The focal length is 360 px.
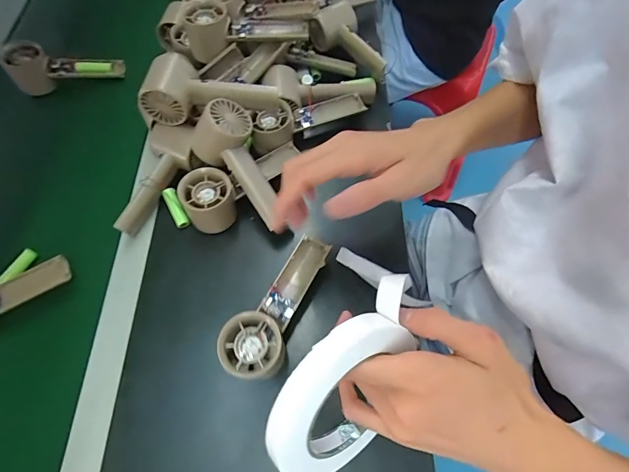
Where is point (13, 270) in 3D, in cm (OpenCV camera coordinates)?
(-35.2, 4.0, 42.1)

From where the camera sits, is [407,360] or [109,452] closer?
[407,360]

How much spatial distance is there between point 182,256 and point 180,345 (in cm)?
10.1

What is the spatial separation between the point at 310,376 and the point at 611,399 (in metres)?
0.266

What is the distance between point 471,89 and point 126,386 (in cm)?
100.6

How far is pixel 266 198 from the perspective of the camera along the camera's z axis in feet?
1.340

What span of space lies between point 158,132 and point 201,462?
0.365 m

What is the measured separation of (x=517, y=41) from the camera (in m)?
0.357

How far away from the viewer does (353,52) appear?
0.529m

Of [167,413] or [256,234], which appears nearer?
[167,413]

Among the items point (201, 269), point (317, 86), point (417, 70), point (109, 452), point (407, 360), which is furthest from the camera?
point (417, 70)

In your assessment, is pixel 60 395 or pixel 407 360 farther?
pixel 60 395

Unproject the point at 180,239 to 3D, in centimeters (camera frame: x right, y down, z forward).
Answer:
(-16.1, 0.5, 43.4)

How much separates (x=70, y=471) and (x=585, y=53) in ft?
1.825

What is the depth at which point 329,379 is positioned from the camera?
0.208 metres

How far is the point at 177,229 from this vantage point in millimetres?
439

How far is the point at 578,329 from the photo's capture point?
0.935 ft

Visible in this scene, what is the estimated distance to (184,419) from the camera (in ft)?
1.206

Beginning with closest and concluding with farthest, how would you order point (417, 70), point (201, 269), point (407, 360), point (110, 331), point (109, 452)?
point (407, 360) < point (109, 452) < point (110, 331) < point (201, 269) < point (417, 70)

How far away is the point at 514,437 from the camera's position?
22.1 centimetres

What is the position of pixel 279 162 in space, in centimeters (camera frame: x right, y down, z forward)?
(-4.4, -9.2, 45.1)

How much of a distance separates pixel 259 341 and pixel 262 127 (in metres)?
0.264

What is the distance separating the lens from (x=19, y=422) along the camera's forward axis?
1.275 feet
